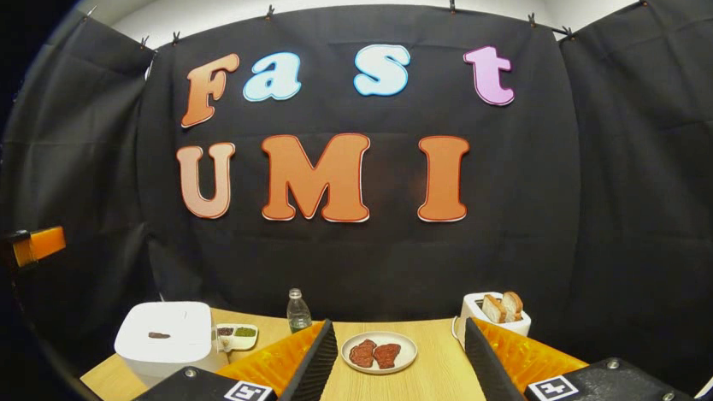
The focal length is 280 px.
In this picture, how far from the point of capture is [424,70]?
0.824 m

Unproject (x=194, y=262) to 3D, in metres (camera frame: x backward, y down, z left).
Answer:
(-0.881, 0.259, 0.620)

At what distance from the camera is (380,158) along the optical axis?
84.8 centimetres

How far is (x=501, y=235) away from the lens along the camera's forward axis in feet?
2.694

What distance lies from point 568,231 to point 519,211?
249 millimetres

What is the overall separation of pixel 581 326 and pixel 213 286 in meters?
1.387

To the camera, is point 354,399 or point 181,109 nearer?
point 354,399

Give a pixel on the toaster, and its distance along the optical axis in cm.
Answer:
(473,307), 56.5 cm

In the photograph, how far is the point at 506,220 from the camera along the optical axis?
81.8cm

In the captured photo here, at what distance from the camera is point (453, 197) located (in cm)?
83.1

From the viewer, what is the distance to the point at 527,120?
79.6 centimetres

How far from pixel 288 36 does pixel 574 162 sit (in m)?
1.224

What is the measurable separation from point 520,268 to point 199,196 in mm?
1188

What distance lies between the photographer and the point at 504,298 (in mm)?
518

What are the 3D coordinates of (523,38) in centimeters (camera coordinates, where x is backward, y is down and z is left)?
(-77.4, -76.7, -64.6)

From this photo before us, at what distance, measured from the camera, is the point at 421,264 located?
849mm

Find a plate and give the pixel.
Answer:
(379, 352)

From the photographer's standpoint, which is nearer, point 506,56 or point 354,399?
point 354,399
